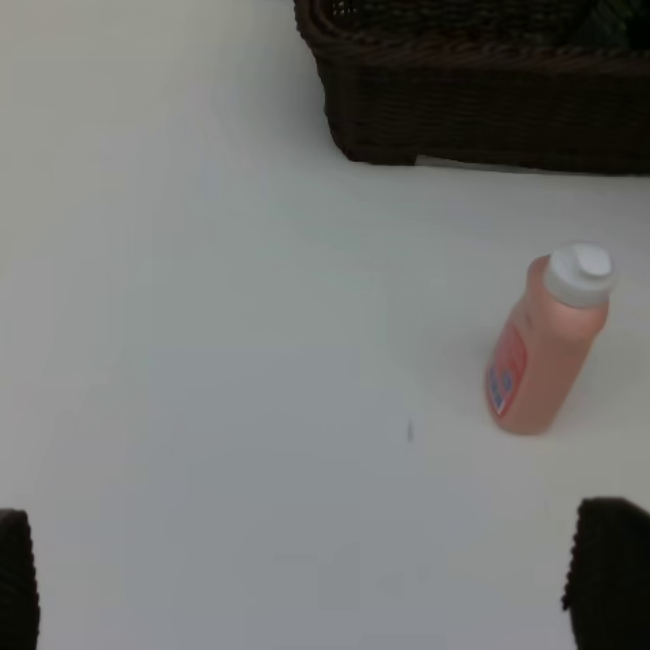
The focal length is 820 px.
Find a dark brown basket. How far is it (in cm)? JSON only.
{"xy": [465, 79], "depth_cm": 45.8}
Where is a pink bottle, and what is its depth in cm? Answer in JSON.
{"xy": [555, 322], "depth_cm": 34.1}
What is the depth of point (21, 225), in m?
0.49
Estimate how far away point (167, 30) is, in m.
0.62
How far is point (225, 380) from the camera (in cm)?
42.9
